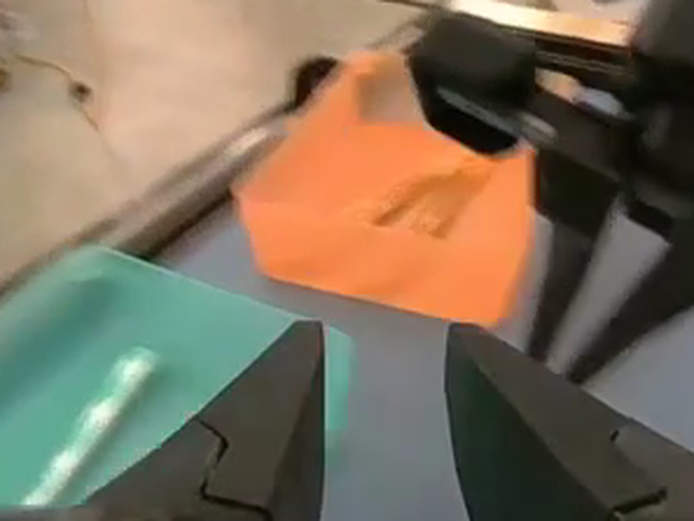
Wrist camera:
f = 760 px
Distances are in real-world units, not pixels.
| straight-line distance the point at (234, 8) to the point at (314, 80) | 2757 millimeters. |
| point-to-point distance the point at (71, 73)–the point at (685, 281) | 2887 millimeters. |
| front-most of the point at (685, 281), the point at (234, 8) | The point at (685, 281). |
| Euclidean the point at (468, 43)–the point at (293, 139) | 320 millimeters. |
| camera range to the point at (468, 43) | 249 millimeters. |
